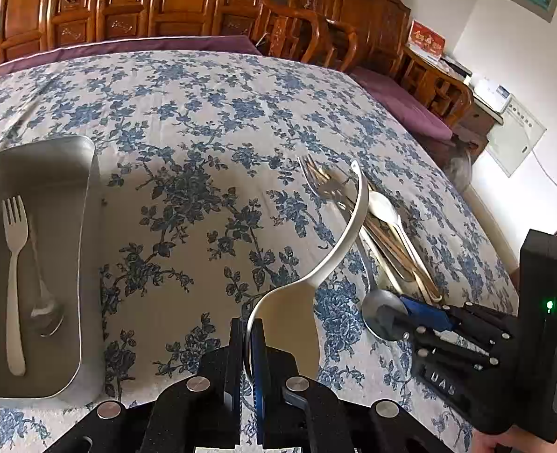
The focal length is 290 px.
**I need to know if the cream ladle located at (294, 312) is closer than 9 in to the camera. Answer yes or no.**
yes

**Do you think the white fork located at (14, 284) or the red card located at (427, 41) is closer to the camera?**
the white fork

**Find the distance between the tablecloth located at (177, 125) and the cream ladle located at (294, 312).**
11.1 in

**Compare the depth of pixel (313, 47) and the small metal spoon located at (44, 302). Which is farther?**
pixel (313, 47)

